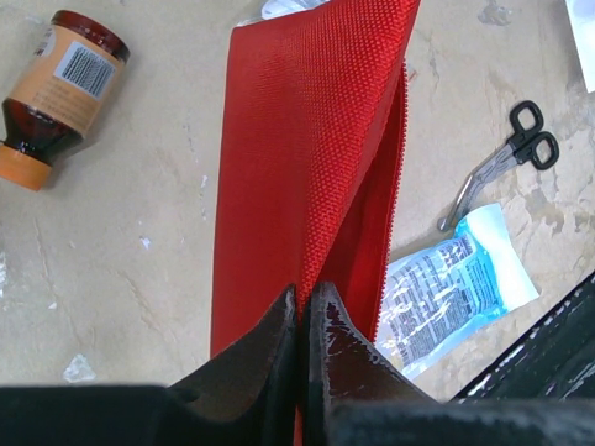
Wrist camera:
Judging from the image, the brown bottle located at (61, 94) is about 9.9 centimeters long.
